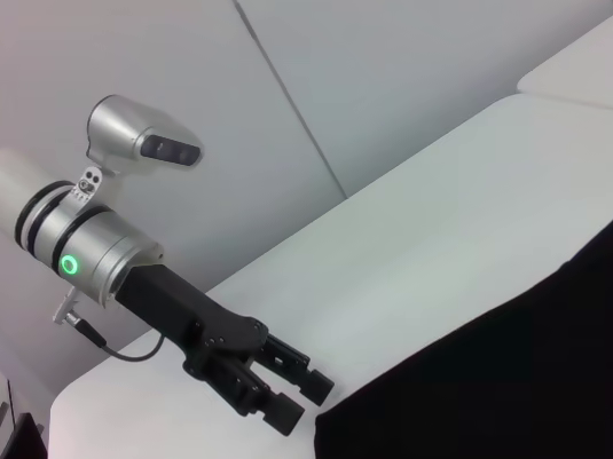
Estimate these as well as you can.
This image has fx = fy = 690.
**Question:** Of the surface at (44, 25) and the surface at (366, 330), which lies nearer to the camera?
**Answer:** the surface at (366, 330)

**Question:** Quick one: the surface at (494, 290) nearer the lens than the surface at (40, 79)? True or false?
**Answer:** true

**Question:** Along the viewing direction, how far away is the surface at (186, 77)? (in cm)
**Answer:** 72.4 centimetres

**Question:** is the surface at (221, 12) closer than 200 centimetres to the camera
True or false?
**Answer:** true

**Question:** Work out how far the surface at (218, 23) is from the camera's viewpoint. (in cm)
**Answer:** 71.1 centimetres

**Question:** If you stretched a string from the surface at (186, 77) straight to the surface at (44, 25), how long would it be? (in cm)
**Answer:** 14.1 centimetres

